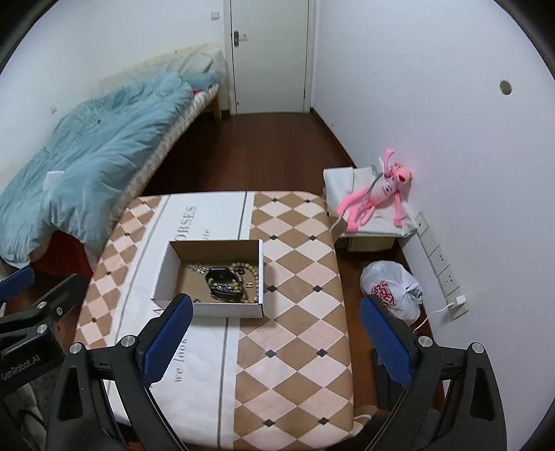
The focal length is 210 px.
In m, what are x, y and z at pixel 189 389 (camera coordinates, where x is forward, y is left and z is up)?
(0.262, 0.140, -0.248)

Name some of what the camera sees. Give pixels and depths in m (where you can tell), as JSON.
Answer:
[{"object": "wooden bead bracelet", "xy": [252, 274]}, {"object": "black band", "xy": [222, 276]}, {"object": "silver chain", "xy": [196, 268]}, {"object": "pink plush toy", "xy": [378, 194], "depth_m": 0.848}, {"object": "table", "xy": [295, 347], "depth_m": 0.317}, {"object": "plastic bag", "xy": [392, 291], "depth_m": 0.644}]

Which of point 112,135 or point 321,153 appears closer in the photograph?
point 112,135

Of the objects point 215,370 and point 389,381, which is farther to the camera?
point 389,381

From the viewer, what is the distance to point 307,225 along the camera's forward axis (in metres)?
0.485

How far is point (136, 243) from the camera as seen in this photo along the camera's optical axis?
0.449 m

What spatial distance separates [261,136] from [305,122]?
0.594 meters

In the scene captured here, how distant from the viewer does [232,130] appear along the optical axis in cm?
189.1

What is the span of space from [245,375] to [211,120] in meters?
2.488

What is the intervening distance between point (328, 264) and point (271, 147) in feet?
4.764

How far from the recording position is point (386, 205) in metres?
0.878

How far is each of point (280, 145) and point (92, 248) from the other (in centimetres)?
155.4

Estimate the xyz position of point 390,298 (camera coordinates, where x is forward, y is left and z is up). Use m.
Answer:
(0.637, -0.390, -0.211)

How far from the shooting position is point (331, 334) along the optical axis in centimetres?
32.9

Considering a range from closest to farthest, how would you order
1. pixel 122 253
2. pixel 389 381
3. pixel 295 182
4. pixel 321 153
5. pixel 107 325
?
pixel 107 325, pixel 122 253, pixel 389 381, pixel 295 182, pixel 321 153

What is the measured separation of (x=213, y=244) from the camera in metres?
0.375

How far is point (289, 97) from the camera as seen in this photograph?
6.814 ft

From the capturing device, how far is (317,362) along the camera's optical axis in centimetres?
29.9
